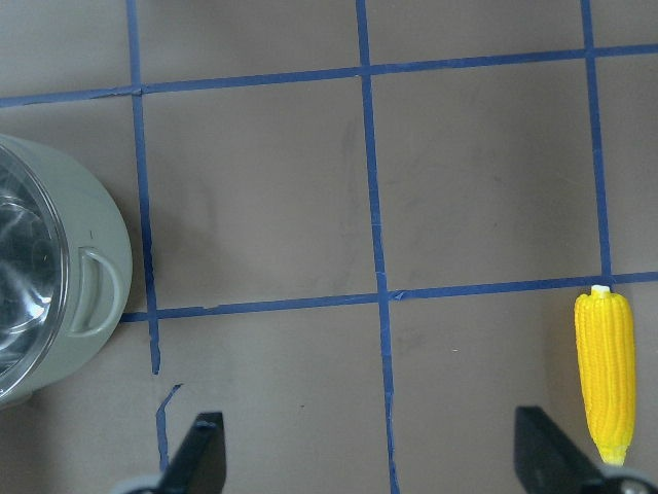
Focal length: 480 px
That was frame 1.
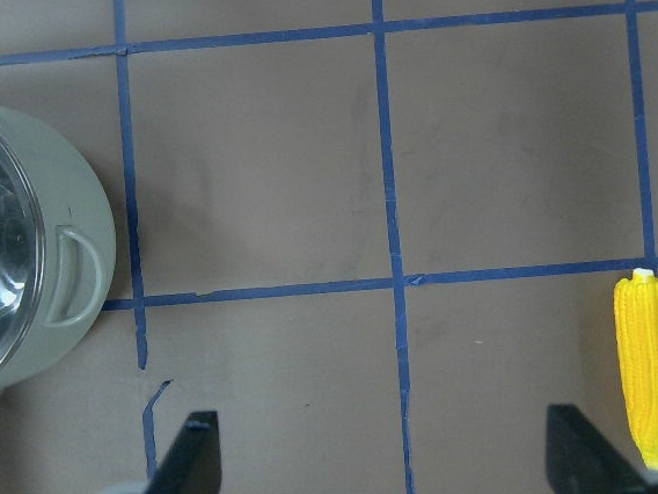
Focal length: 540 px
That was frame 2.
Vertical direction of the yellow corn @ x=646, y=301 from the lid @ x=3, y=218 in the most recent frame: down
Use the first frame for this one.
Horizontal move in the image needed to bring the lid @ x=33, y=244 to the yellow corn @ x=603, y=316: right.
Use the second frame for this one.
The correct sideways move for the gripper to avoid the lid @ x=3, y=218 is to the right.
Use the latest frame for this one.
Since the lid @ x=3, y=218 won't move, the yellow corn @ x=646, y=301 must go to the left in the image to meet it.
